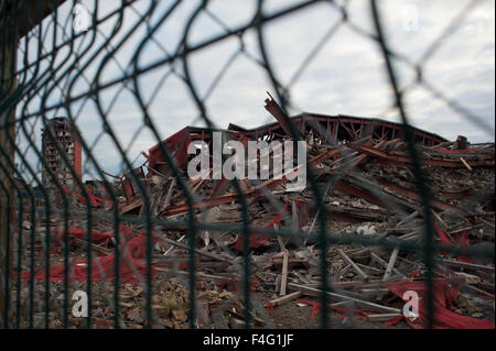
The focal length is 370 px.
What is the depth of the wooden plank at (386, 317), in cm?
349.2
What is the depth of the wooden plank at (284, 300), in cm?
405.9
